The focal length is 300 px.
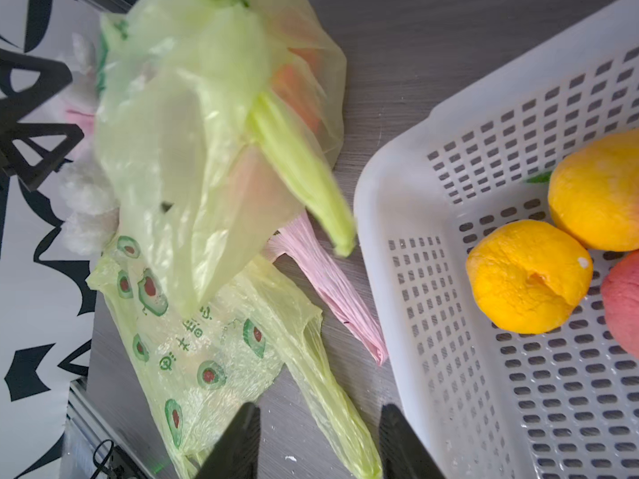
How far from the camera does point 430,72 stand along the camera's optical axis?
0.896 ft

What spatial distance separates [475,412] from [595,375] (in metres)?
0.086

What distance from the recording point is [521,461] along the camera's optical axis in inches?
8.58

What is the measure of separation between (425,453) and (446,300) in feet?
0.549

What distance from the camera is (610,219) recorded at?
0.154 meters

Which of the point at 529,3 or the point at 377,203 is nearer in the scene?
the point at 377,203

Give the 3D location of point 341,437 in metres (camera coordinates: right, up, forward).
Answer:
(0.022, -0.178, 0.283)

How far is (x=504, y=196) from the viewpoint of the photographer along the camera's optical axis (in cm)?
23.0

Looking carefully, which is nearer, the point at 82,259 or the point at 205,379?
the point at 205,379

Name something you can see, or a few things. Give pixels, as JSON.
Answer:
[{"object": "orange-pink peach", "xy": [295, 83]}]

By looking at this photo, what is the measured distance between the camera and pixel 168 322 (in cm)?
40.5

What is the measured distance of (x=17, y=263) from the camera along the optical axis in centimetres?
56.6

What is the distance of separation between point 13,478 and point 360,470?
0.777 meters

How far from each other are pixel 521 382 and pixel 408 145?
192 millimetres

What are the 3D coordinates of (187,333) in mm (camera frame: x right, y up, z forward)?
(-173, -115, 395)

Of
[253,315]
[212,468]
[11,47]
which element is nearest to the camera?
[212,468]

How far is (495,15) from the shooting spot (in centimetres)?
24.7

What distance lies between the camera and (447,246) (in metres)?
0.250
